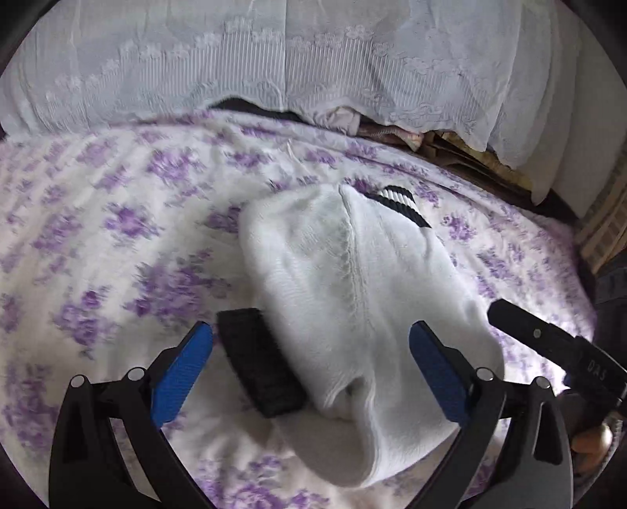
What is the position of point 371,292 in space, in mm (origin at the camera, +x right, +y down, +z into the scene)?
(37, 21, 142)

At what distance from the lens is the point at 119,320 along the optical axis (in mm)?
123

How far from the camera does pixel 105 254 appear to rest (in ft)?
0.471

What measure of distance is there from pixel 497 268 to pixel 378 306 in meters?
0.275

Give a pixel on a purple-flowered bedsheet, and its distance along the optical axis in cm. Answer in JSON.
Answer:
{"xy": [118, 243], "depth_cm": 15.6}

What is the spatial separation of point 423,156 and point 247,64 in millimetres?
422

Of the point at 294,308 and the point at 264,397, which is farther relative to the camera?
the point at 294,308

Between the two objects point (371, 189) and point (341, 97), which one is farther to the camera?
point (341, 97)

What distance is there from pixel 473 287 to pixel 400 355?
0.185 meters

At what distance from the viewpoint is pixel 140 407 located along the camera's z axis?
0.048 meters

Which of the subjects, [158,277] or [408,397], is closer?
[408,397]

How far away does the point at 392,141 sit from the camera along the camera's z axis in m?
0.443

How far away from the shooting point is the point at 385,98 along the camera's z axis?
0.364 meters

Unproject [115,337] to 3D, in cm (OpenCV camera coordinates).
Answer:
(-13.1, 5.3, 11.5)

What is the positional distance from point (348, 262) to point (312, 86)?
38.1cm

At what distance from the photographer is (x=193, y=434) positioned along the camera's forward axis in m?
0.094

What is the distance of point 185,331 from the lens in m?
0.137

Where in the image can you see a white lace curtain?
(314, 59)

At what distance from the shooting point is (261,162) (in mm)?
273
